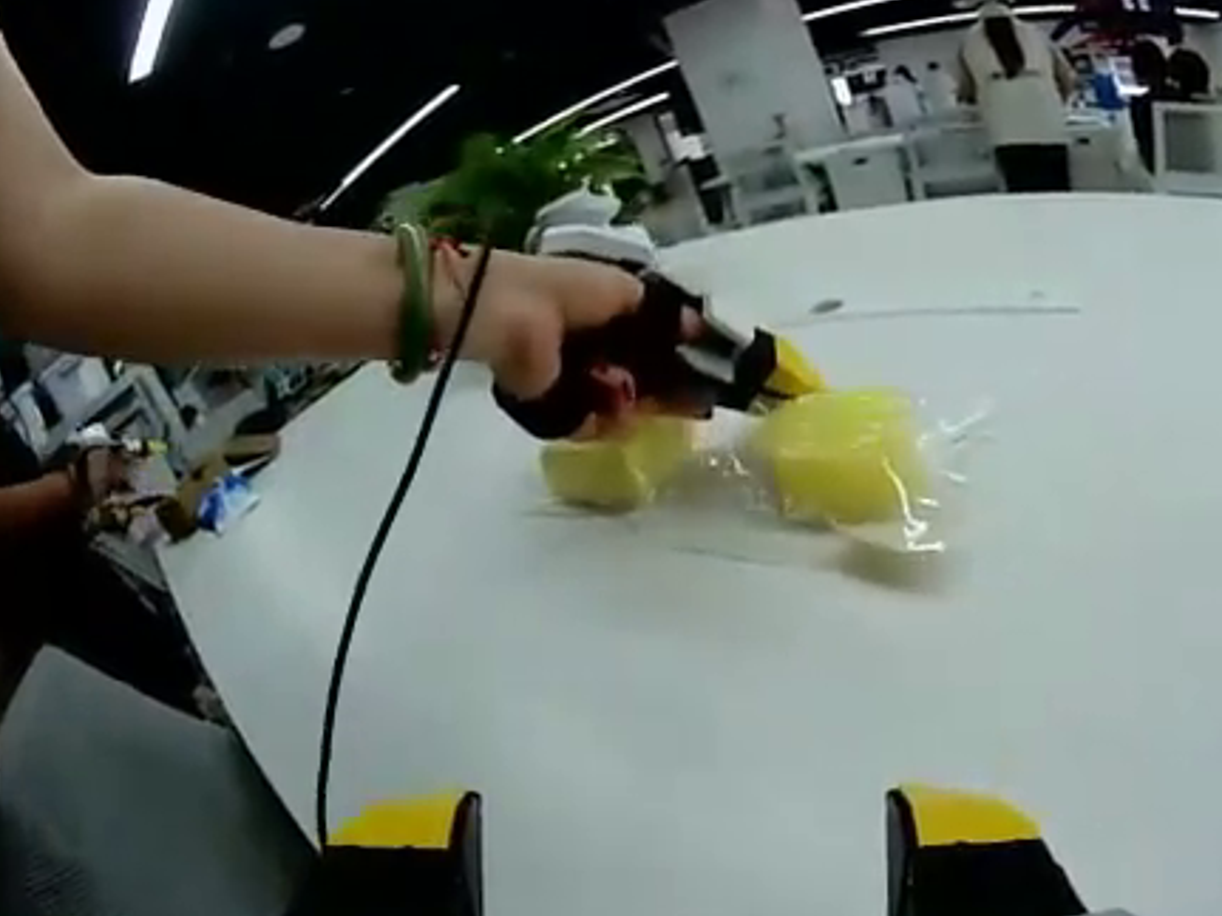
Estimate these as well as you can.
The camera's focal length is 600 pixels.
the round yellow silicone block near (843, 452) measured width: 7.6 centimetres.
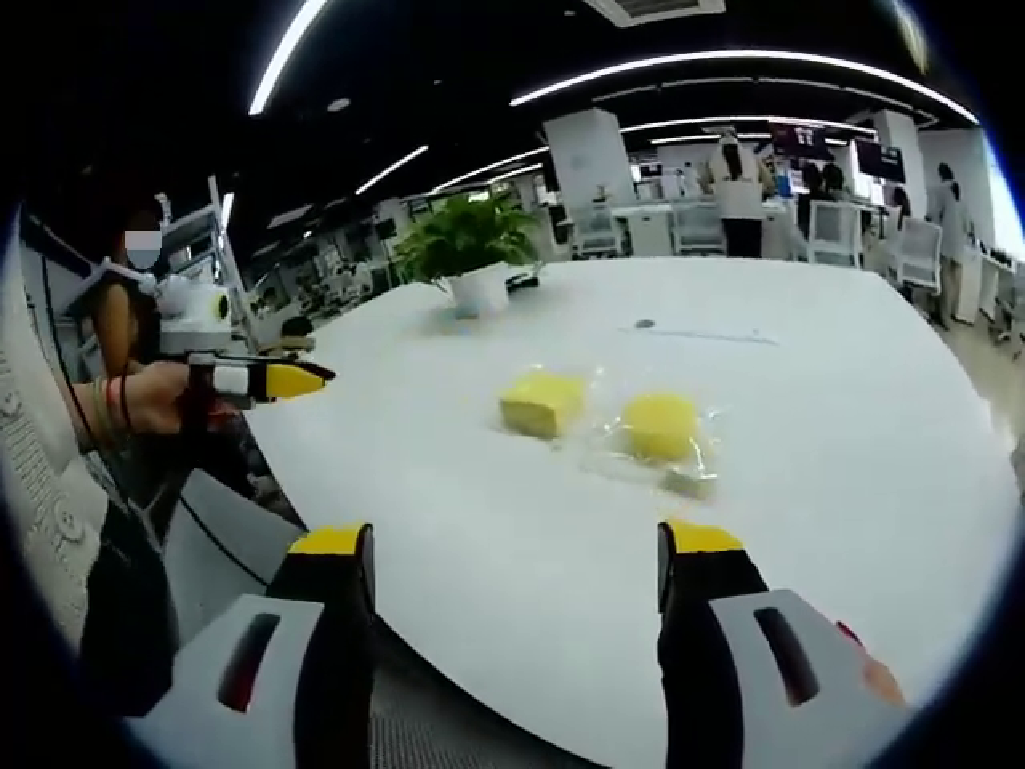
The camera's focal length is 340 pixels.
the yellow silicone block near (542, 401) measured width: 9.7 centimetres.
